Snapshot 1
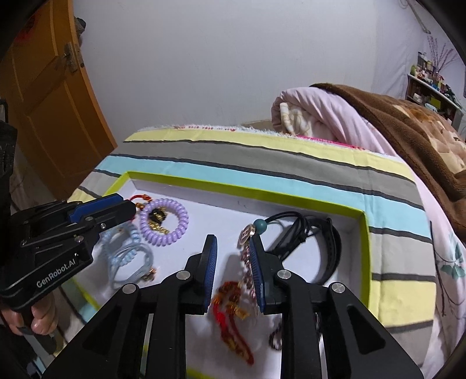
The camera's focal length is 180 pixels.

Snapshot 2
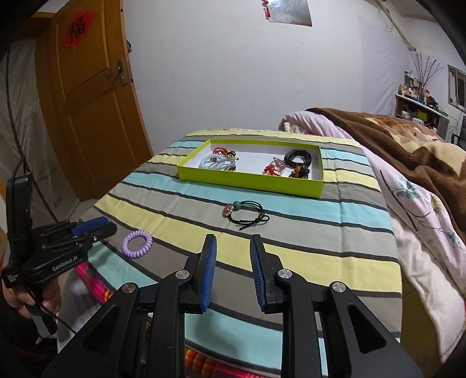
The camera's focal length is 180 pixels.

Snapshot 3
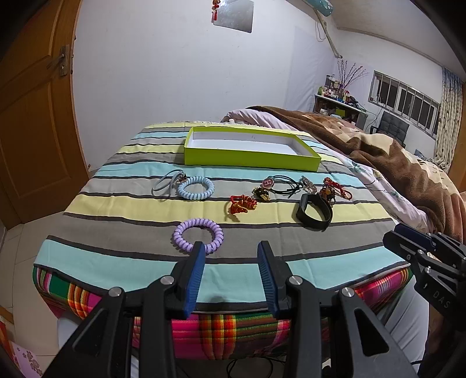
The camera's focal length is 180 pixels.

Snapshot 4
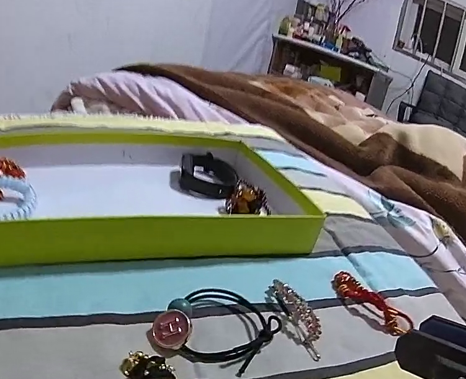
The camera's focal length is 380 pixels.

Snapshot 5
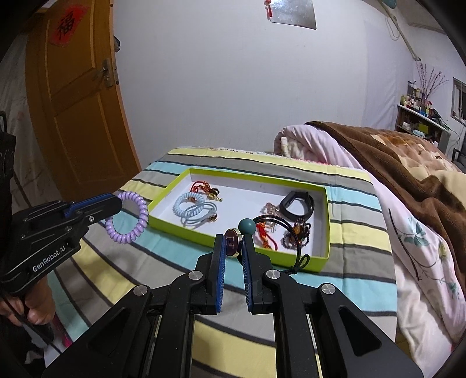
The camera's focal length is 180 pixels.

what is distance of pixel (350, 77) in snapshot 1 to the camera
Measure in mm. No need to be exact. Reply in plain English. Close to 952 mm.
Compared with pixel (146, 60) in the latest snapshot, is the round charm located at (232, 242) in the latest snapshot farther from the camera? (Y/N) N
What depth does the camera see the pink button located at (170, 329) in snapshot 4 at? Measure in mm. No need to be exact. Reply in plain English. It's roughly 176 mm from the lens.
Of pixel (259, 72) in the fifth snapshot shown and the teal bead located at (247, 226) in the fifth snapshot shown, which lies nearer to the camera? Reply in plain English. The teal bead located at (247, 226) in the fifth snapshot shown is in front.
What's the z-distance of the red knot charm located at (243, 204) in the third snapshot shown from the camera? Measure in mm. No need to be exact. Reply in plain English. Roughly 243 mm from the viewpoint.
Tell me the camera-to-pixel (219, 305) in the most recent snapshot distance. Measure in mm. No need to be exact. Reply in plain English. Somewhere near 67 mm.
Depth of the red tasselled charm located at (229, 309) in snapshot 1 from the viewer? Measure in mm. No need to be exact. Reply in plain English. 110 mm or so.
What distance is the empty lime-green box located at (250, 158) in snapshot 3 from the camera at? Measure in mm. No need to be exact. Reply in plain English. Roughly 323 mm.
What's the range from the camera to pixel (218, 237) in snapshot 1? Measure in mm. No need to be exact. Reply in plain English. Around 165 mm.
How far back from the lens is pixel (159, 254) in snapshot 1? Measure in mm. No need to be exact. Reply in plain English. Approximately 159 mm.
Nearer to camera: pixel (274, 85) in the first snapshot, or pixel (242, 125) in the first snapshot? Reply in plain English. pixel (274, 85) in the first snapshot
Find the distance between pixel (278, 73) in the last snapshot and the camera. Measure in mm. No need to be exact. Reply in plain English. Somewhere near 1063 mm.
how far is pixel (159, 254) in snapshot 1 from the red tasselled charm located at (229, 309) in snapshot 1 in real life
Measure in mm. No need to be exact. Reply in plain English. 88 mm or so.
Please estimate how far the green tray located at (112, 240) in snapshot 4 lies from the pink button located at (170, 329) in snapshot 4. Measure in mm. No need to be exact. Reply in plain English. Just about 67 mm.
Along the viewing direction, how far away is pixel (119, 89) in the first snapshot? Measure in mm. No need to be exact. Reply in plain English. Its depth is about 866 mm.
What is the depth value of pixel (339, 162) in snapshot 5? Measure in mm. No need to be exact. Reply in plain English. 477 mm, roughly.
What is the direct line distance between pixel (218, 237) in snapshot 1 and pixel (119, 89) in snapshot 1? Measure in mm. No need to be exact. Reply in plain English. Around 1268 mm, point to point.
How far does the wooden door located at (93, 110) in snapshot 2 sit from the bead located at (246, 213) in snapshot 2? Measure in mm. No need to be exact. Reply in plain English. The distance is about 1306 mm.
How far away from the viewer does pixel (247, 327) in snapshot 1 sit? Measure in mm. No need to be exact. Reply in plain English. 106 mm.
